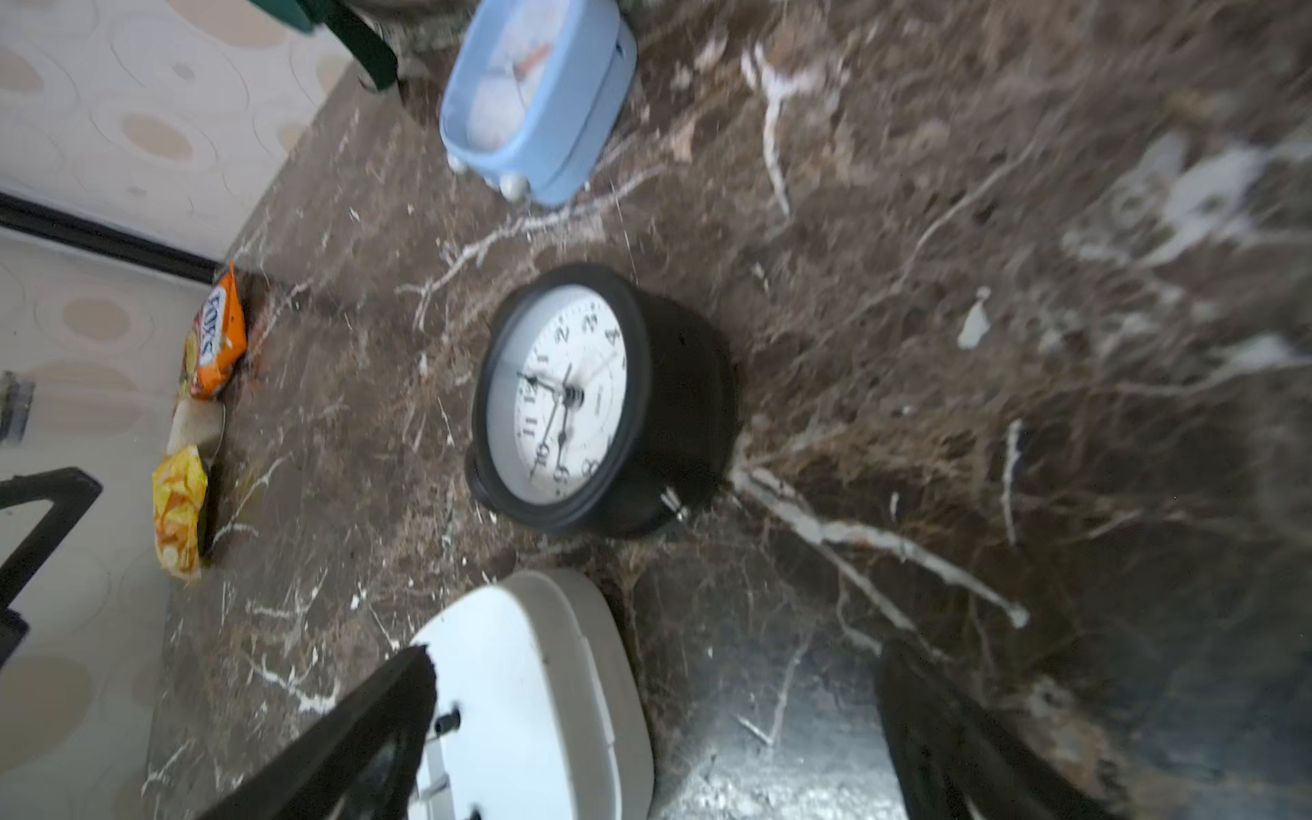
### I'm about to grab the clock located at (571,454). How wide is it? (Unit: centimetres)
That'd be about 9.4 cm.

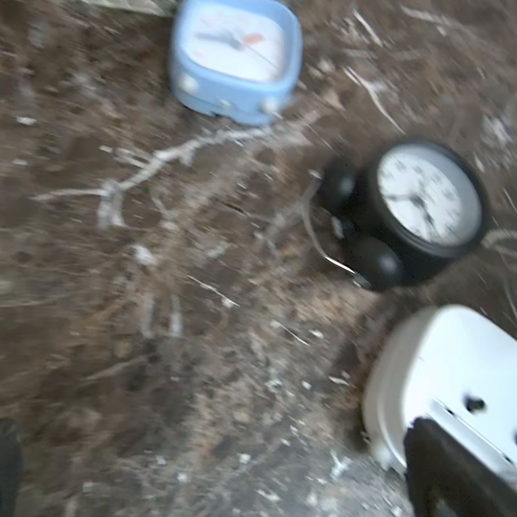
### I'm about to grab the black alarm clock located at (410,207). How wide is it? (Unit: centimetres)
That'd be about 9.5 cm.

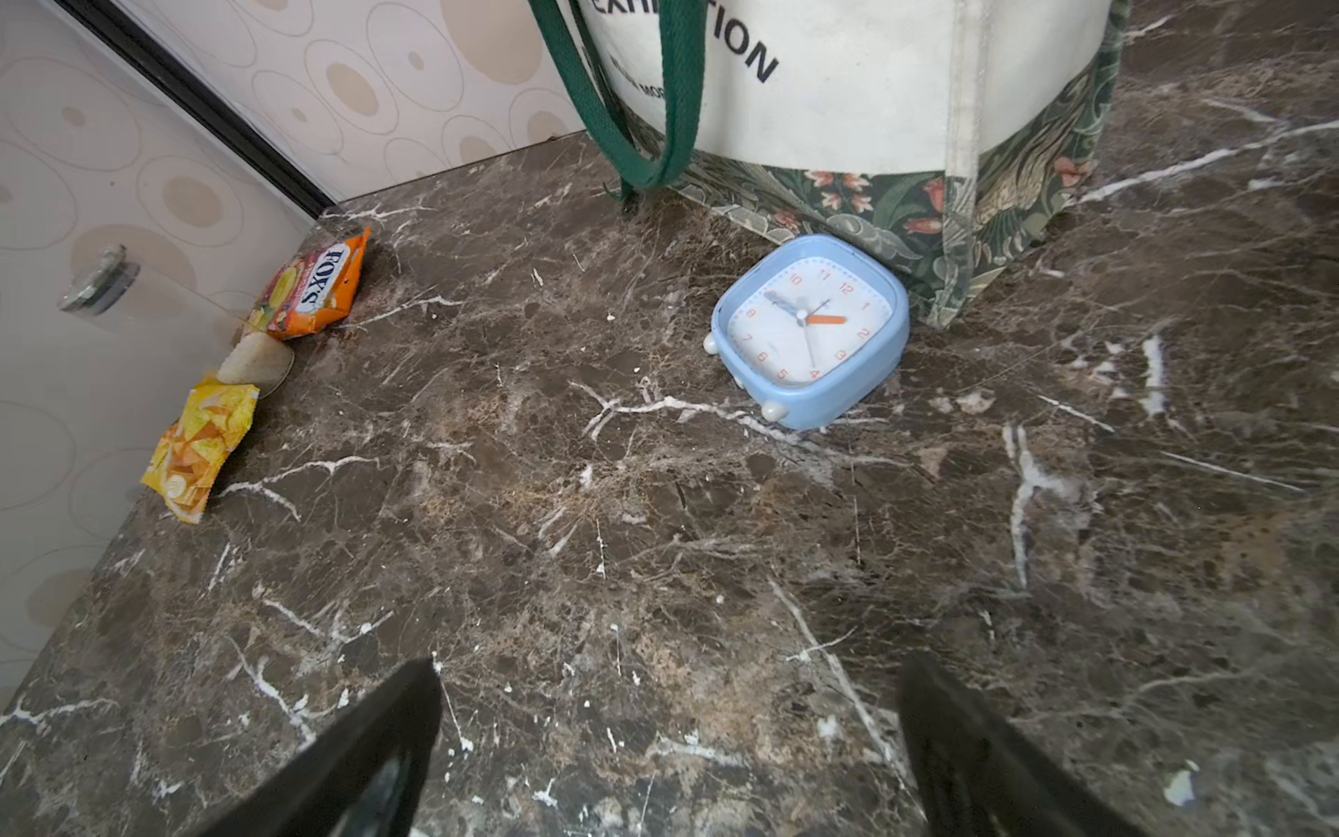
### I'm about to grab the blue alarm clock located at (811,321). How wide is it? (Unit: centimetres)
That'd be about 9.3 cm.

